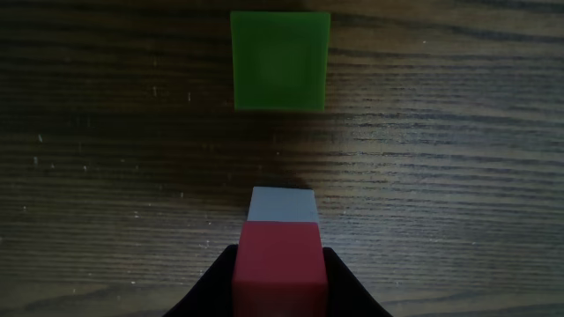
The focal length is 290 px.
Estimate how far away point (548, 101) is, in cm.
10.6
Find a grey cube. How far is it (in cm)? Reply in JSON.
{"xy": [282, 204], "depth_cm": 11.0}
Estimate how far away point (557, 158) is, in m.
0.115
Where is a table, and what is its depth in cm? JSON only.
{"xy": [458, 177], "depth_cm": 11.8}
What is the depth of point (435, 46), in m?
0.099
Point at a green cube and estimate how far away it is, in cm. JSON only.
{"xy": [280, 60], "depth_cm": 8.0}
